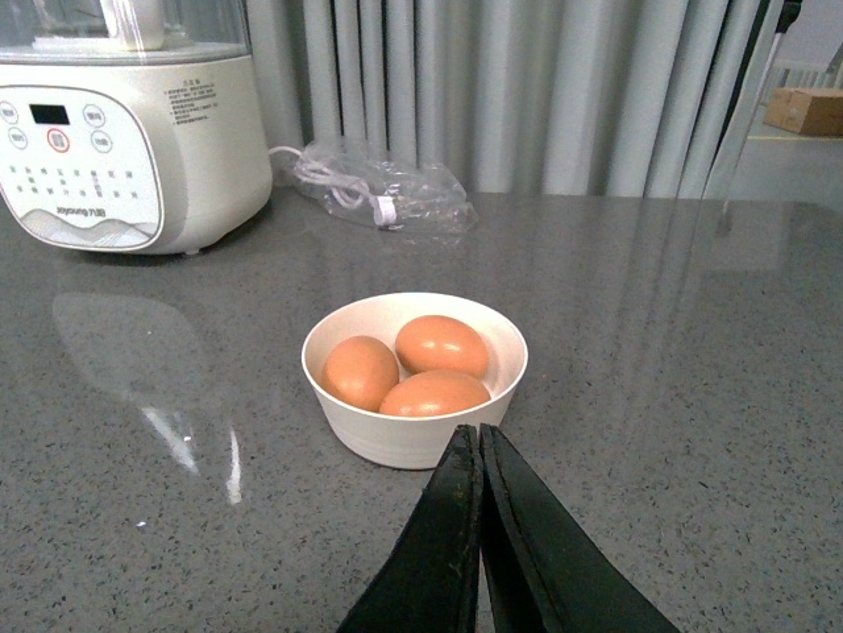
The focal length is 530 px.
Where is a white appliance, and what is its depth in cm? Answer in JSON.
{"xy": [133, 144], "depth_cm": 40.4}
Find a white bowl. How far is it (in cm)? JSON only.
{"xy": [390, 441], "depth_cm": 24.4}
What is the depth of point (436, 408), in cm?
24.6
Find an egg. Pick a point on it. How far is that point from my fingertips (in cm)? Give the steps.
Where the fingertips would meet: at (463, 441), depth: about 10.0 cm
Egg: at (437, 392), depth: about 25.2 cm
Forward = object depth - fingertip depth = 25.2 - 10.0 = 15.2 cm
Right of the fingertips: about -0.1 cm
Down from the fingertips: about 1.1 cm
Distance = sqrt(forward^2 + right^2 + down^2) = sqrt(15.2^2 + (-0.1)^2 + 1.1^2) = 15.2 cm
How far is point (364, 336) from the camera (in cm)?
29.7
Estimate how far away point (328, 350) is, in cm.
29.4
